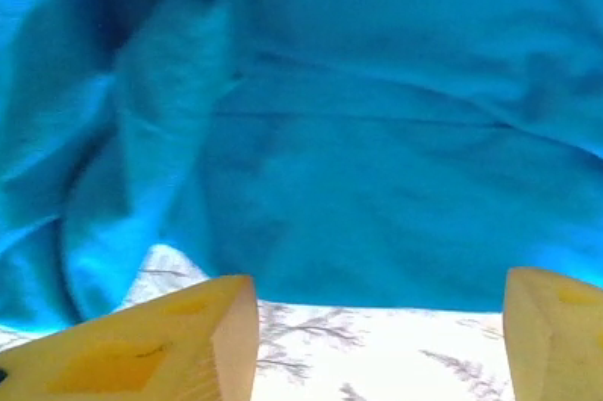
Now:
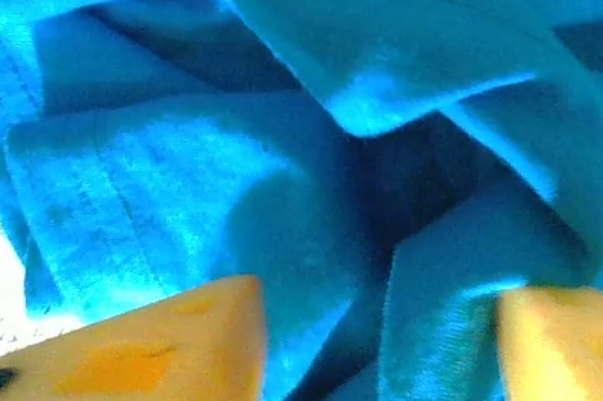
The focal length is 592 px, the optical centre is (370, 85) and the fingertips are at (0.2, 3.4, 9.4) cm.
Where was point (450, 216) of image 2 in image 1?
[155, 13]
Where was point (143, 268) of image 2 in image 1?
out of view
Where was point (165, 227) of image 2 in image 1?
out of view
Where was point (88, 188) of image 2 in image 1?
out of view
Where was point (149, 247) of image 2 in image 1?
out of view
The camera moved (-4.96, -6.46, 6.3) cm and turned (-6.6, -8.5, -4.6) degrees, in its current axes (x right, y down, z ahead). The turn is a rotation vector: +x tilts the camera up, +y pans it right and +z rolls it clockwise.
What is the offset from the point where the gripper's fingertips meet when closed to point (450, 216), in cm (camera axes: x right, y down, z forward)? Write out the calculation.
Same point in image 1: (155, 13)
Lens distortion: small
Corrected for the turn = (155, 13) rotated by (6.6, 8.5, 4.6) degrees = (255, -66)
Disparity in y = -66 - 216 = -282 px
Pixels from centre = -66 - 85 = -151 px
Depth = (focal length × move down - pixels from centre × move ahead) / disparity = (592 × (-6.46) - (-151) × 6.3) / (-282) = (-3824.32 - (-951.3)) / (-282) = -2873.02 / (-282) = 10.2 cm
Right of the camera = (x - centre x) × depth / focal length = (450 - 370) × 10.2 / 592 = 1.4 cm
Down from the camera = (y - centre y) × depth / focal length = (216 - 85) × 10.2 / 592 = 2.3 cm
From the fingertips = (right, down, depth) - fingertips = (1.4, 2.3, 10.2) - (0.2, 3.4, 9.4) = (1.2, -1.1, 0.8) cm
Between the fingers? maybe
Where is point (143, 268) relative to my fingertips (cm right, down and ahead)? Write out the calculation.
Same point in image 1: out of view, so can't triangulate
Depth by eye ≈ 11.7 cm
Right of the camera = (x - centre x) × depth / focal length = (143 - 370) × 11.7 / 592 = -4.5 cm
Down from the camera = (y - centre y) × depth / focal length = (268 - 85) × 11.7 / 592 = 3.6 cm
From the fingertips = (right, down, depth) - fingertips = (-4.5, 3.6, 11.7) - (0.2, 3.4, 9.4) = (-4.7, 0.2, 2.3) cm
Between the fingers? no
